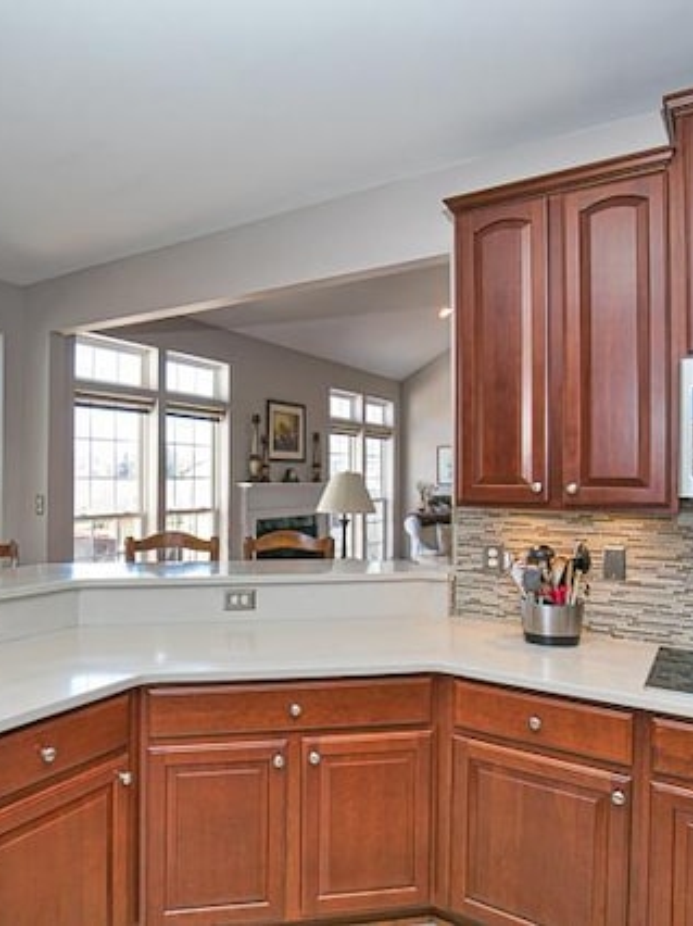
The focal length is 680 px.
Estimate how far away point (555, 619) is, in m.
2.24
